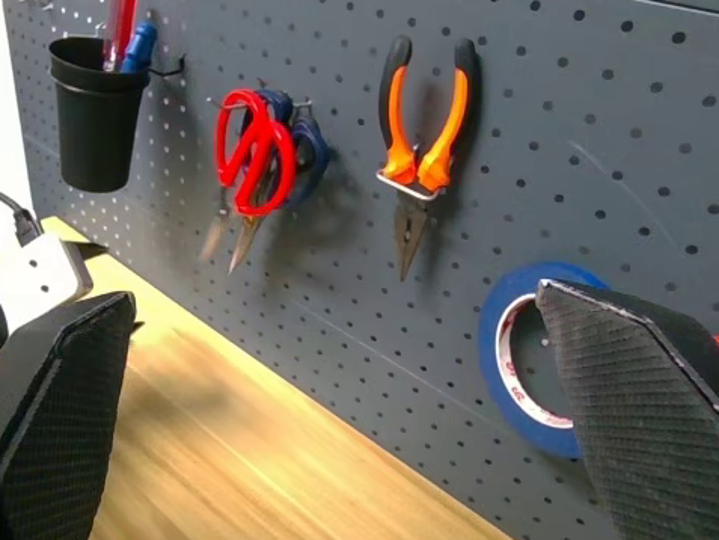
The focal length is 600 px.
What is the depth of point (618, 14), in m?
0.299
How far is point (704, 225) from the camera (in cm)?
30.9
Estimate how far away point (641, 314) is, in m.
0.079
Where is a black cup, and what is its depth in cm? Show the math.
Pixel: (100, 103)
Edge pixels: (97, 38), (107, 190)
Size in pixels = √((107 − 97)² + (190 − 38)²) = 152 px
Physical size ≈ 13.3 cm
Distance from the camera = focal length × physical size ÷ size in pixels = 600 × 13.3 ÷ 152 = 52.5 cm
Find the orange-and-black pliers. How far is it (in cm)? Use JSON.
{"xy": [418, 180], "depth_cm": 38.4}
